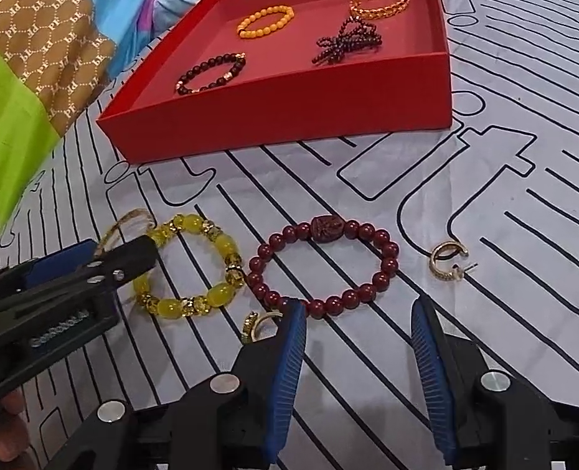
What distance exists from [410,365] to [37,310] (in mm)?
142

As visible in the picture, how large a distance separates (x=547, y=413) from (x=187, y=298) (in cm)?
16.7

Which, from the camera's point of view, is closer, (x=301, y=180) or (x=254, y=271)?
(x=254, y=271)

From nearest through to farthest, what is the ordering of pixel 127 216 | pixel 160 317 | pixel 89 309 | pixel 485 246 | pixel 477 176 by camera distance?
1. pixel 89 309
2. pixel 485 246
3. pixel 477 176
4. pixel 160 317
5. pixel 127 216

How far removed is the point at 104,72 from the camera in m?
0.440

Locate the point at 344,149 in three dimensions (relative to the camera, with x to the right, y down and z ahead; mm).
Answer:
(31, -49, 217)

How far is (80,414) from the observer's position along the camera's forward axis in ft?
0.594

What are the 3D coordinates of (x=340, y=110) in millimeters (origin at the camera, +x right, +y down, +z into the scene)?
(27, -69, 204)

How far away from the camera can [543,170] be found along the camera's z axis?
0.163 meters

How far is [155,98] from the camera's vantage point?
0.310 meters

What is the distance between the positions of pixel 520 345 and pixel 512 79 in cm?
17.6

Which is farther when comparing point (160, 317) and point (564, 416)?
point (160, 317)

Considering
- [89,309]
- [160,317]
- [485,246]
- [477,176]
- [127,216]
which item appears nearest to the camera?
[89,309]

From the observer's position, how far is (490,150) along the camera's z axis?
0.596ft

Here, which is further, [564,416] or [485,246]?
[485,246]

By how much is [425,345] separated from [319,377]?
6.6 cm

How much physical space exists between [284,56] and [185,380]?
26.1cm

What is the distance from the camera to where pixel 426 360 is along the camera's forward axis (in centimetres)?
9.6

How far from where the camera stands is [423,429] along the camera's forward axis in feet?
0.412

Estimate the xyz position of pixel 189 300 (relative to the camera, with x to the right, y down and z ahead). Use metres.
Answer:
(-0.051, 0.033, 0.189)

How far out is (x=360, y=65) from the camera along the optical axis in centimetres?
17.6

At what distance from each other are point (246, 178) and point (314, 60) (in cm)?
11.6

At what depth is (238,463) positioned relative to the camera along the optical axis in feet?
0.232
